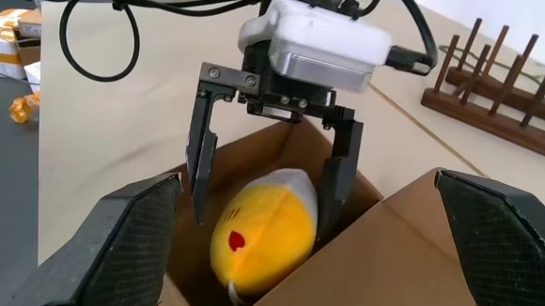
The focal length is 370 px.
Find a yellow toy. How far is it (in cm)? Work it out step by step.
Location: (264, 235)
Endpoints: (215, 272), (314, 191)
Size in pixels = sqrt((314 - 215)**2 + (272 - 191)**2) = 128 px
Physical size ~ 7.6 cm
Depth = focal length * physical size / size in pixels = 370 * 7.6 / 128 = 22.0 cm
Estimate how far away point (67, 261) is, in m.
0.06
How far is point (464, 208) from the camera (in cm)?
8.9
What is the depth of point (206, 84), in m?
0.20
